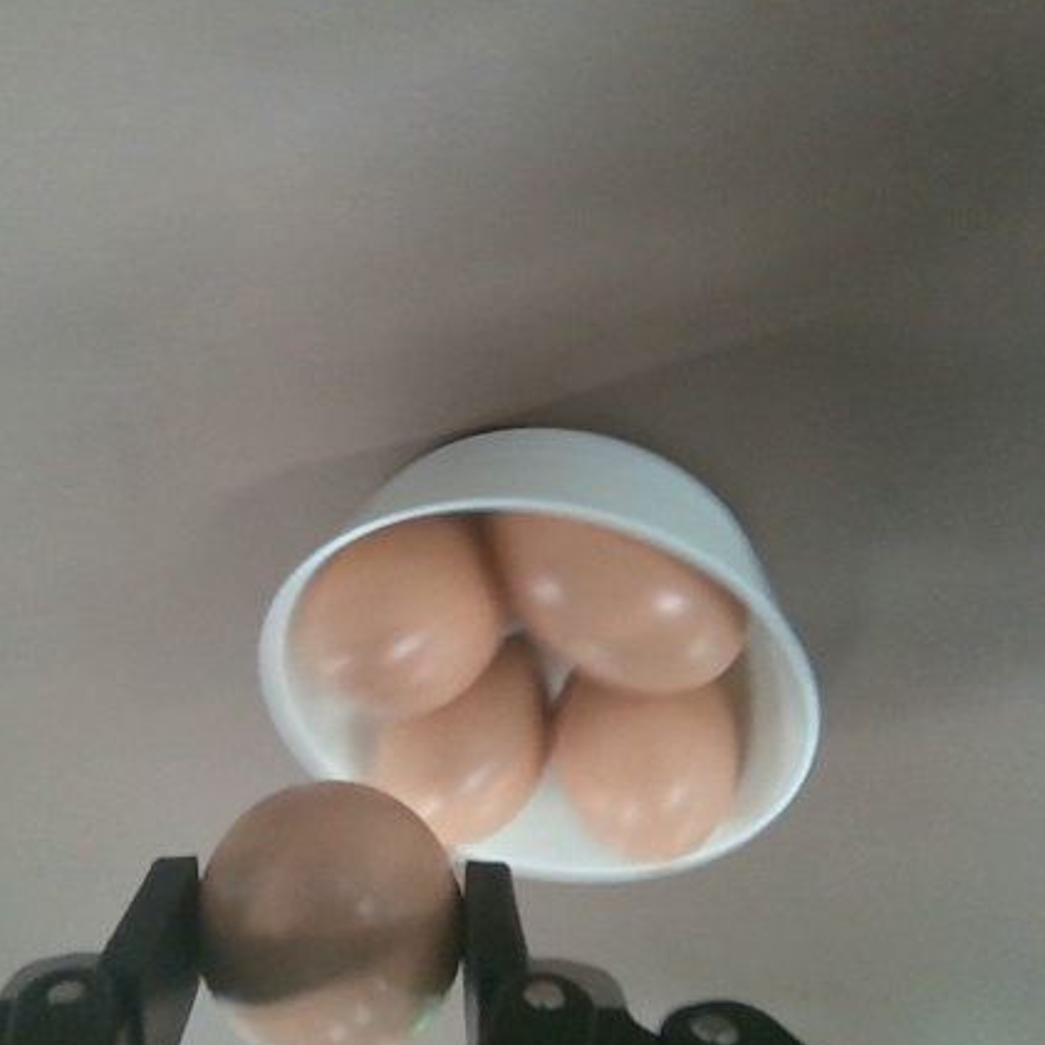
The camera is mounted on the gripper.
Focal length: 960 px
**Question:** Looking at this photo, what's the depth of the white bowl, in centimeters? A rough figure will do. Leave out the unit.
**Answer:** 19

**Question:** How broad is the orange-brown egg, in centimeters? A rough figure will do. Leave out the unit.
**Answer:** 4

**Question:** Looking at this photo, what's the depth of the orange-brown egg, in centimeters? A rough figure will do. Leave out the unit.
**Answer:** 14

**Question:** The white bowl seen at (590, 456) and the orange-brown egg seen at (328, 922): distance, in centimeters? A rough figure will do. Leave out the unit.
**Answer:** 10

